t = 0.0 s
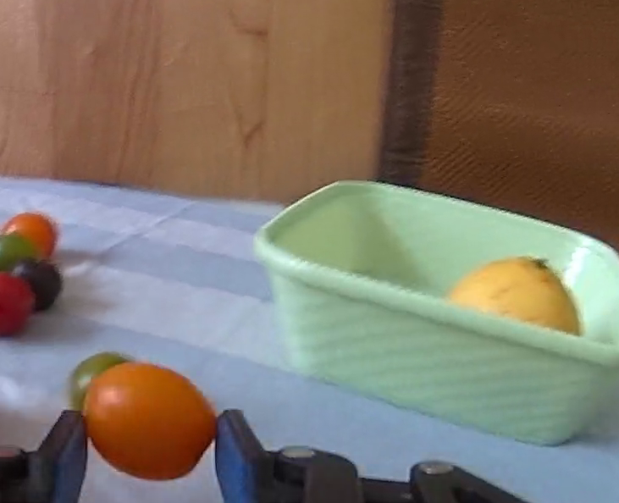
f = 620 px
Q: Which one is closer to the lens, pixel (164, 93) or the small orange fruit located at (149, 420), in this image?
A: the small orange fruit located at (149, 420)
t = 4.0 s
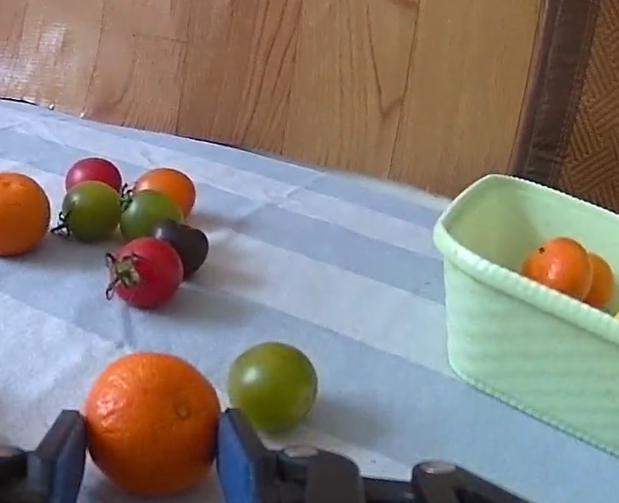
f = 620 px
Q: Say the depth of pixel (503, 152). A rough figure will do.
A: 456 mm
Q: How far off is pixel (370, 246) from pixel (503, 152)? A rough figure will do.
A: 170 mm
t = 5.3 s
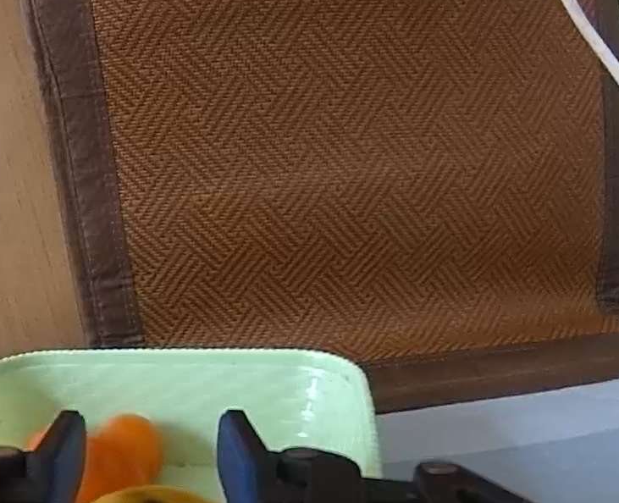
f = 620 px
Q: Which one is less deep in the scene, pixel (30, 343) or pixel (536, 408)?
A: pixel (536, 408)
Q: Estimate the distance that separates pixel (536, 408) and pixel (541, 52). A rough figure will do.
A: 212 mm
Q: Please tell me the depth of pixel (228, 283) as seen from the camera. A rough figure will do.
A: 378 mm
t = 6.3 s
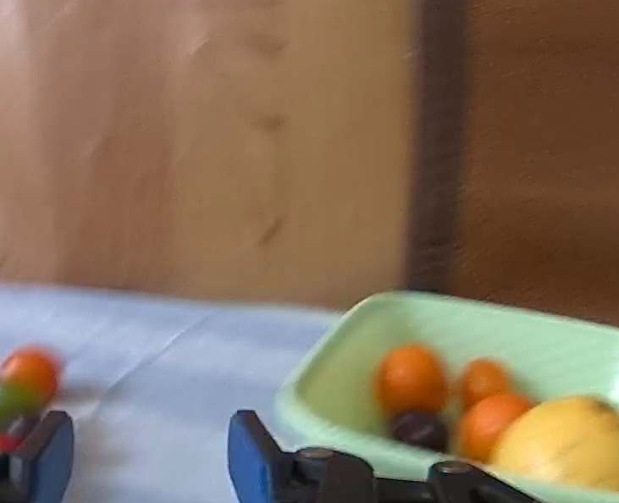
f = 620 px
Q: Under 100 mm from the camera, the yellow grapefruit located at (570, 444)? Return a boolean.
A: false
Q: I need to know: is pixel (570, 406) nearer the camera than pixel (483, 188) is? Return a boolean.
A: true
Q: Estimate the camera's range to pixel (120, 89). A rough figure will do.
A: 452 mm
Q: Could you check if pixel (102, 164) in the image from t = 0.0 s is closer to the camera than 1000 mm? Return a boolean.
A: true
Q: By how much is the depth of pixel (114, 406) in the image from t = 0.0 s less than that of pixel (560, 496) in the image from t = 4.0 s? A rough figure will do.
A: 62 mm
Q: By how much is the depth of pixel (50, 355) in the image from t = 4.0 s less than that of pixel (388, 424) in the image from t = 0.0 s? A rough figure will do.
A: 35 mm
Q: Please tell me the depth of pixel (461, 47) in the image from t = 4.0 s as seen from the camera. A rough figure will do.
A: 437 mm
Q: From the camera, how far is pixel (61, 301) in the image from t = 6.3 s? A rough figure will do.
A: 455 mm
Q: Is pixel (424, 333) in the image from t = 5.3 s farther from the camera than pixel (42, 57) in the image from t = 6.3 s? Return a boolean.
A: false
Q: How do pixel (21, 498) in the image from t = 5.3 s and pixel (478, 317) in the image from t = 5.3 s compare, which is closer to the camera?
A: pixel (21, 498) in the image from t = 5.3 s
